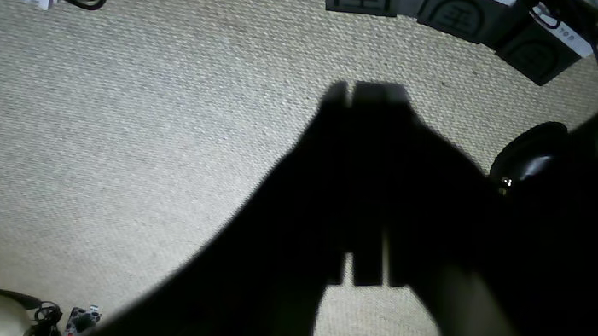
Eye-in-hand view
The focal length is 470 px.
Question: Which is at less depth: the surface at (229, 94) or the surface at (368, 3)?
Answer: surface at (368, 3)

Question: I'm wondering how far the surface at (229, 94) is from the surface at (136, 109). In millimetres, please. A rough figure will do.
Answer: 169

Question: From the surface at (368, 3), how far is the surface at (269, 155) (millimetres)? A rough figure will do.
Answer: 361

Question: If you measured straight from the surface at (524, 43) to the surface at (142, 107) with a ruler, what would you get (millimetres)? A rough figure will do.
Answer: 622

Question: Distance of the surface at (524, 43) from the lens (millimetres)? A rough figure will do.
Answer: 581

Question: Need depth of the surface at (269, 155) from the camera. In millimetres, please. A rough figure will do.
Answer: 881

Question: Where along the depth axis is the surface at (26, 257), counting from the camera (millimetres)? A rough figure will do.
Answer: 1202

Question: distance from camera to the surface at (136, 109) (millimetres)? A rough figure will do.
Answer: 850

